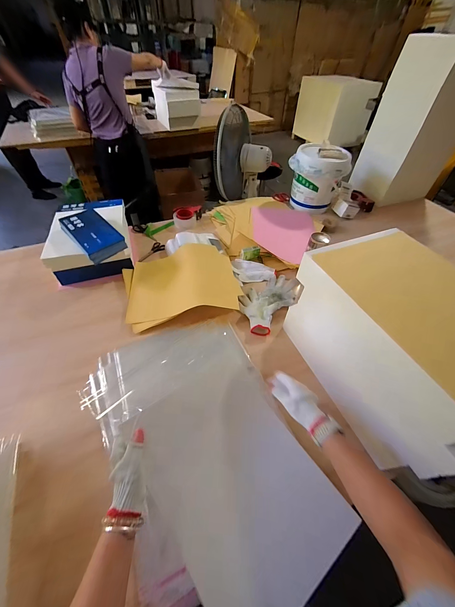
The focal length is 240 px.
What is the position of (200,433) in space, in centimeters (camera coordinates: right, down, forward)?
(-6.0, 29.4, 53.9)

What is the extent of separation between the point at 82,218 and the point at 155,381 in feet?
2.152

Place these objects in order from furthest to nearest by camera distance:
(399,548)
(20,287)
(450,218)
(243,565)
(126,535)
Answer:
(450,218) > (20,287) > (243,565) > (126,535) > (399,548)

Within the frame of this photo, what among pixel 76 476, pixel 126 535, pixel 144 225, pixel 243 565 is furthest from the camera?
pixel 144 225

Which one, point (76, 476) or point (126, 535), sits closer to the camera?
point (126, 535)

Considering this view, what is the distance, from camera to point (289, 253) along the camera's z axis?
3.574 feet

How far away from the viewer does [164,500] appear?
47.5 centimetres

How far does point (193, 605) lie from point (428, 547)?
0.376 m

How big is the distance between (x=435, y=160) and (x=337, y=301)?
4.434 feet

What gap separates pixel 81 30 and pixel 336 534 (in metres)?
2.414

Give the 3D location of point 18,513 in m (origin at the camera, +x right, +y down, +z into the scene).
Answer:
(-0.405, 0.406, 0.461)

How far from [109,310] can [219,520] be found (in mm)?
672

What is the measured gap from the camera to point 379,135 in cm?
118.2

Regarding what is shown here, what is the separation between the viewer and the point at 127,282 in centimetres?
84.2

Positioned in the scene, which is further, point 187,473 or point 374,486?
point 187,473

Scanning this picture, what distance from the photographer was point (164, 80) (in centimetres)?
181.5

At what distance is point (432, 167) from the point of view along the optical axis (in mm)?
1266

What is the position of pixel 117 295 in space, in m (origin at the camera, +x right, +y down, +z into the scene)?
(-0.394, -0.028, 0.853)

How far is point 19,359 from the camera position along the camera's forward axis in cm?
72.8

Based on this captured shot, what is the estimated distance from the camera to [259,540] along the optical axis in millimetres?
457

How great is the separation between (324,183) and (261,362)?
3.015 feet

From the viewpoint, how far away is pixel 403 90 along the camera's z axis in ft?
3.461

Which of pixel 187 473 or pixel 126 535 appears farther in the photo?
pixel 187 473
